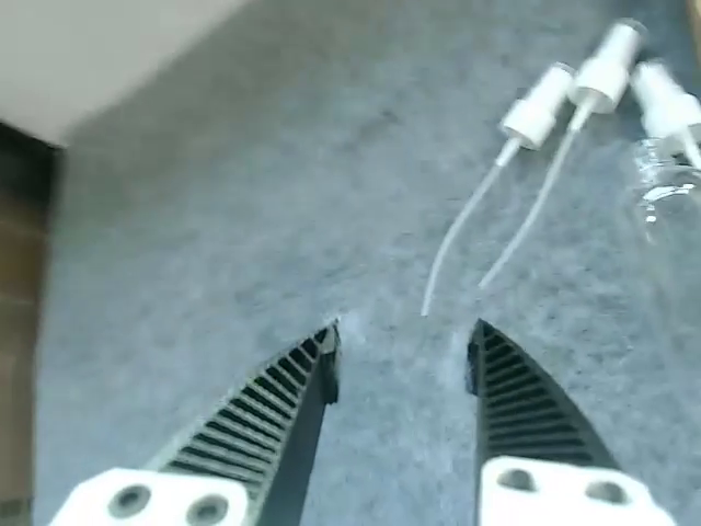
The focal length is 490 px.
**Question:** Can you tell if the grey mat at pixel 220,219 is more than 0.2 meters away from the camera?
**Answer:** yes

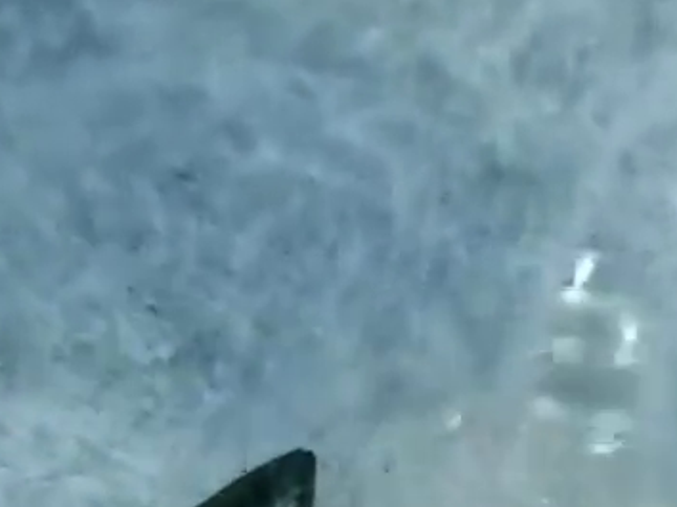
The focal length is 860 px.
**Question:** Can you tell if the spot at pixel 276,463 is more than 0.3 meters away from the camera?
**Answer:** no

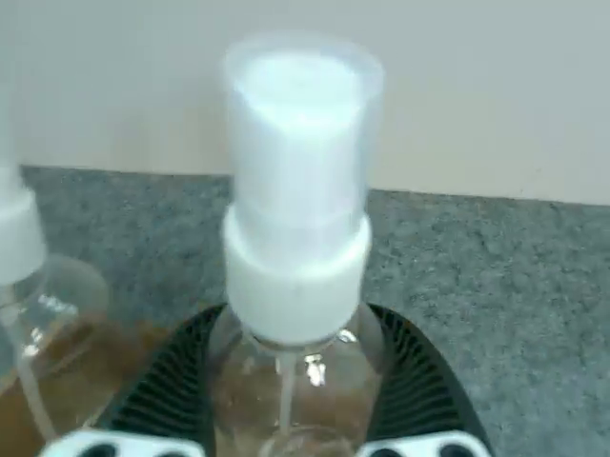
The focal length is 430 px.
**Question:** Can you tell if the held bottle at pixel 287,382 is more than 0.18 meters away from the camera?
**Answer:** no

